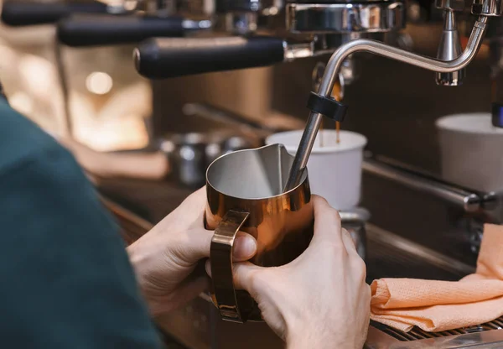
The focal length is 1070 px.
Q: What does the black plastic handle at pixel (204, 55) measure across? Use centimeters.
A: 2.9 cm
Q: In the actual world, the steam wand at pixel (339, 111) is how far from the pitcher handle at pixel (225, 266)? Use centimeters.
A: 14.1 cm
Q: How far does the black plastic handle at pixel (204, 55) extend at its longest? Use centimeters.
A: 12.8 cm
